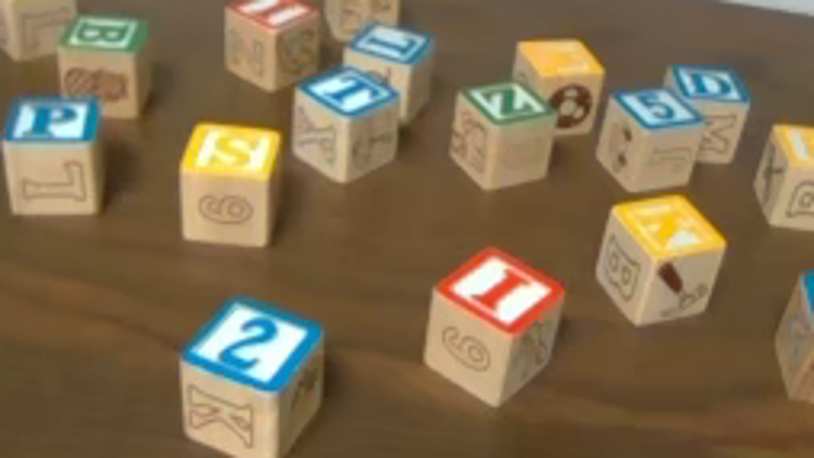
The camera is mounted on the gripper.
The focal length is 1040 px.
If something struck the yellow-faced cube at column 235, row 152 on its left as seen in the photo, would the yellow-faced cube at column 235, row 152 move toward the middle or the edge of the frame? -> The middle.
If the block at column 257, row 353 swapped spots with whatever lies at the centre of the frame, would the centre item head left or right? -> Left.
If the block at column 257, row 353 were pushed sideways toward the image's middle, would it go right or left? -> Right.
